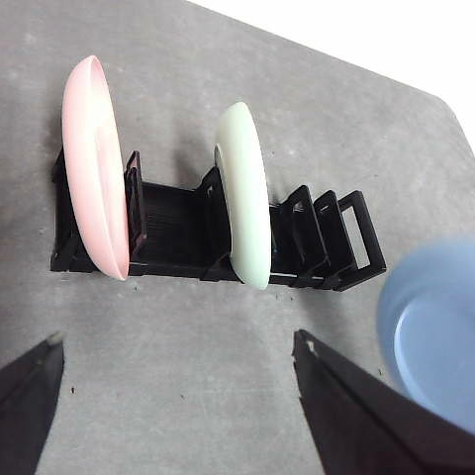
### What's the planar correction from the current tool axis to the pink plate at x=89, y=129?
Left: 66 mm and up: 31 mm.

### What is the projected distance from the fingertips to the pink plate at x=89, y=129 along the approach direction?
225 mm.

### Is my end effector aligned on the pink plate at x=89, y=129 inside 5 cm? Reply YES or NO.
NO.

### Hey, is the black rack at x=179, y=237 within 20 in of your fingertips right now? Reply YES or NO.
YES.

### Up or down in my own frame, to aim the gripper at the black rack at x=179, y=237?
Down.

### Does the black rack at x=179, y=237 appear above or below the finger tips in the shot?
Above.

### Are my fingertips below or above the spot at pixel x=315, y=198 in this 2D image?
Below.

